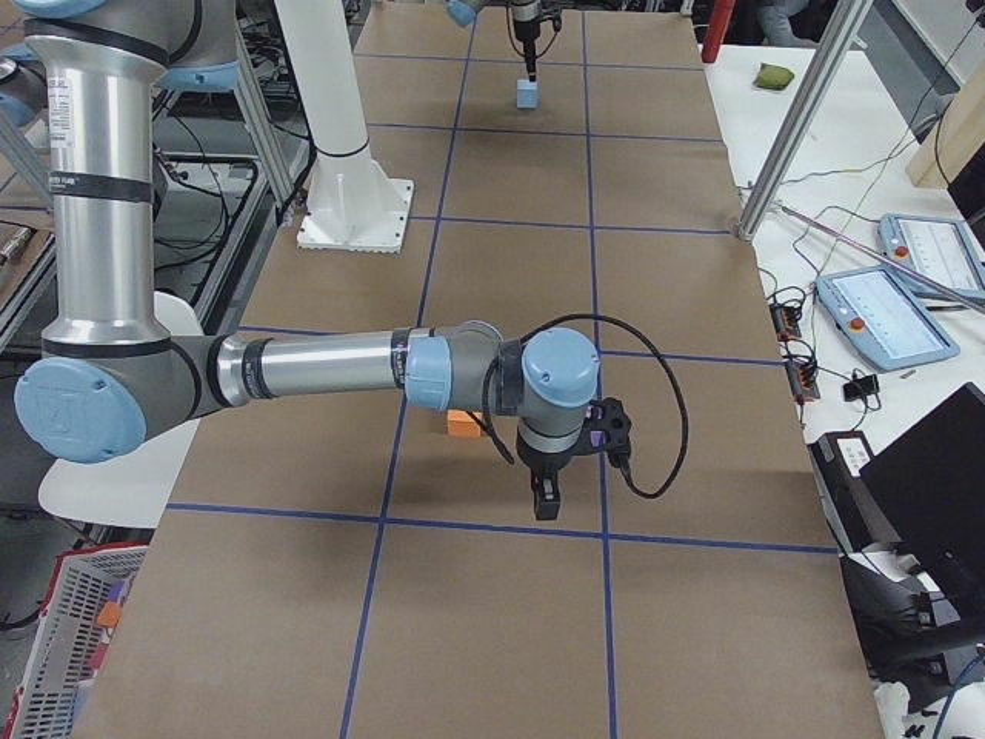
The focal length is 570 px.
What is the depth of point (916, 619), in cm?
97.6
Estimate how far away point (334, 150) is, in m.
1.249
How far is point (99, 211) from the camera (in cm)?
55.4
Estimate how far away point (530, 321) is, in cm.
128.7
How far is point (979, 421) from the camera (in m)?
0.769
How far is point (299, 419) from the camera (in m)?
1.142
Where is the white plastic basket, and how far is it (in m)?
(68, 633), 1.565 m
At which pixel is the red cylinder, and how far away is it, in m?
(717, 23), 2.028 m
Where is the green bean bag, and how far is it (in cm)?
(771, 76), 201.6 cm
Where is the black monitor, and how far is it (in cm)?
(914, 605), 98.5 cm
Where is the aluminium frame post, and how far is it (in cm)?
(842, 25), 101.4 cm
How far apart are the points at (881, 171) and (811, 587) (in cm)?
139.3
